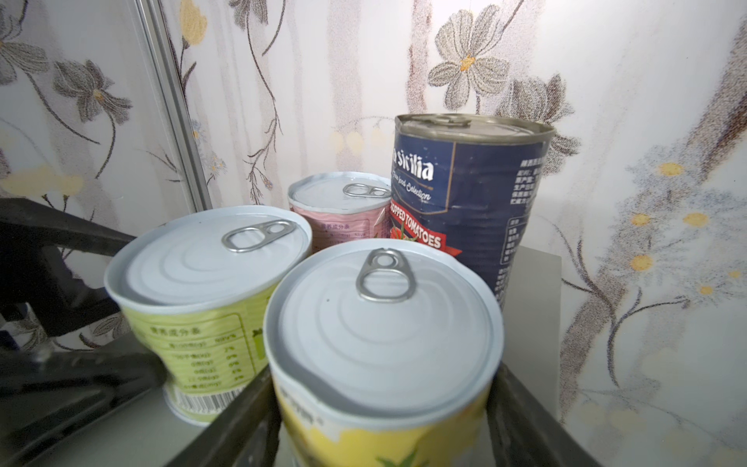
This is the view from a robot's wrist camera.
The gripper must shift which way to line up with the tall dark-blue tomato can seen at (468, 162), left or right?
right
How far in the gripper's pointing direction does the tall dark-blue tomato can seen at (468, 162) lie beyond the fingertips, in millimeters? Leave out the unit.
41
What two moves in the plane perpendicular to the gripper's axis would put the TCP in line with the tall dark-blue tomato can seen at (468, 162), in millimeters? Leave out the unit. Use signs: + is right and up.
[34, 61]
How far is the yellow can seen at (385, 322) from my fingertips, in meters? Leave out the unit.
0.026
